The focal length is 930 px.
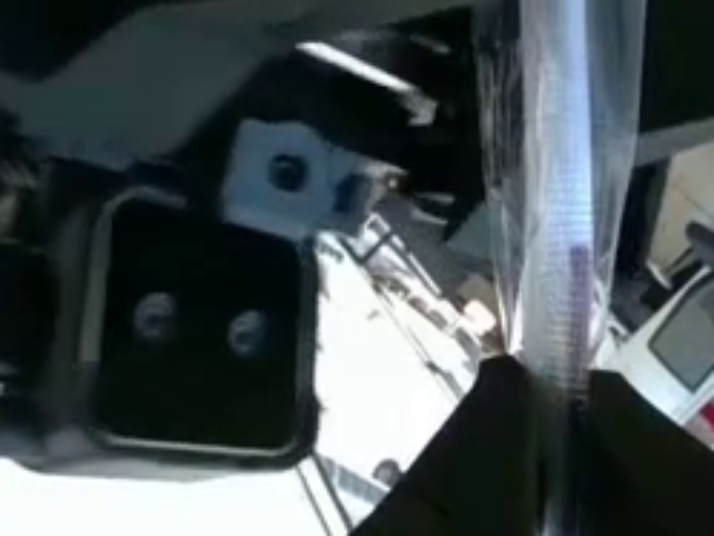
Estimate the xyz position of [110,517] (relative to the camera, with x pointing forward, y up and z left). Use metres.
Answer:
(3.171, -0.815, 0.795)

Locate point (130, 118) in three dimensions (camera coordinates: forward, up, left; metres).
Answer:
(0.124, 0.020, 0.029)

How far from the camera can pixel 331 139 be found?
0.556 ft

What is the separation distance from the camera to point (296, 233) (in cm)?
17.6

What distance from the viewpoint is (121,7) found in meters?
0.110

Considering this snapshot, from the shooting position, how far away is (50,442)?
0.511ft

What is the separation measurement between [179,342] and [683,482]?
106 mm

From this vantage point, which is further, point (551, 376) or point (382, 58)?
point (382, 58)

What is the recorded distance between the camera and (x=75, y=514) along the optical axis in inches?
124.12

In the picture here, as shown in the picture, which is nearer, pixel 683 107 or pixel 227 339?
pixel 683 107

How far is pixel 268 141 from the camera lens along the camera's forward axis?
0.546 ft

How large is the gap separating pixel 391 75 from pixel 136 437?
2.99 inches

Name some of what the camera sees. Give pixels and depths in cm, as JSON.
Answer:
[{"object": "wrapped toothbrush", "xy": [557, 150], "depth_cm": 10.2}]

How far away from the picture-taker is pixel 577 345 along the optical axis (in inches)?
3.90

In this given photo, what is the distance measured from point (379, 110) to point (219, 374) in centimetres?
5.6

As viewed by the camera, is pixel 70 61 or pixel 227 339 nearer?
pixel 70 61

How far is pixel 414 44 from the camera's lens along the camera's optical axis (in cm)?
16.4
